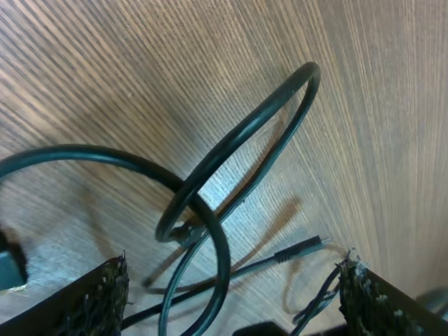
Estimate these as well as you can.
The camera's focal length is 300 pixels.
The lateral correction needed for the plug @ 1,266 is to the left.
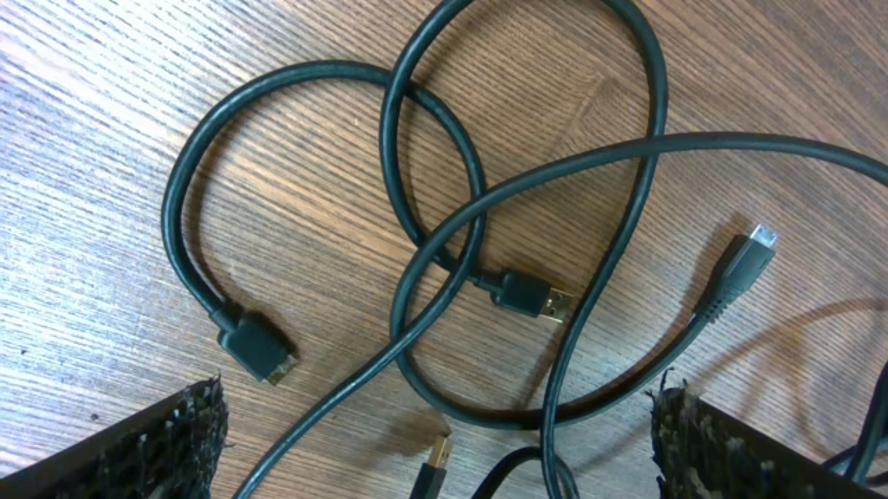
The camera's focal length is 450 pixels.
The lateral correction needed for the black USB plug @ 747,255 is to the right.
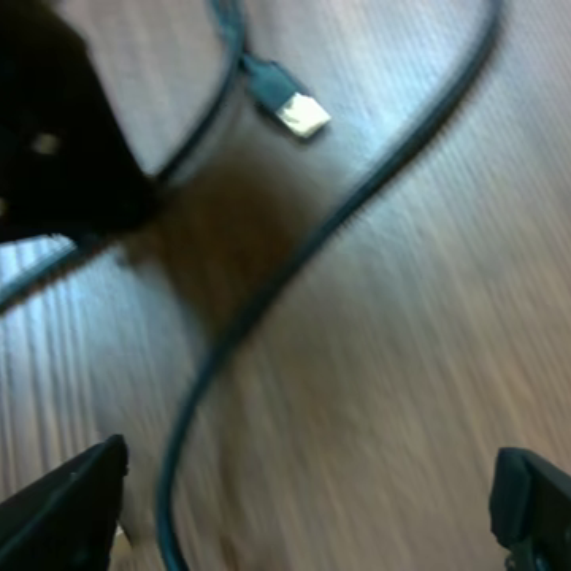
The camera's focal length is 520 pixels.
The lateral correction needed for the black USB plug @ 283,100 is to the left.
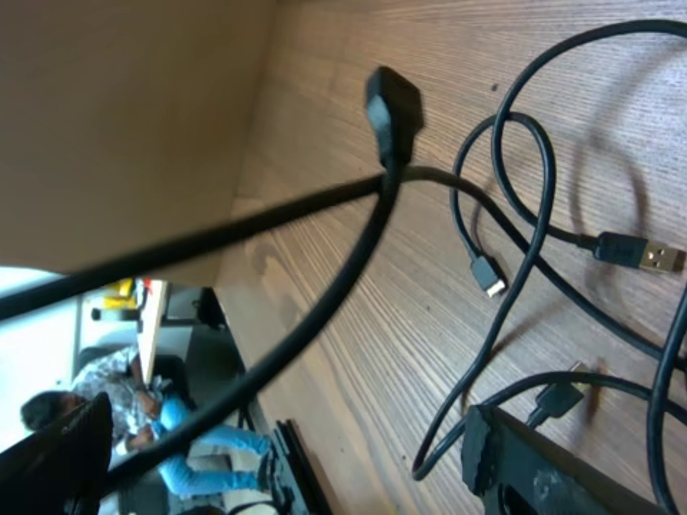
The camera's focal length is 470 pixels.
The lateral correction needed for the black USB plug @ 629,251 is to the right.
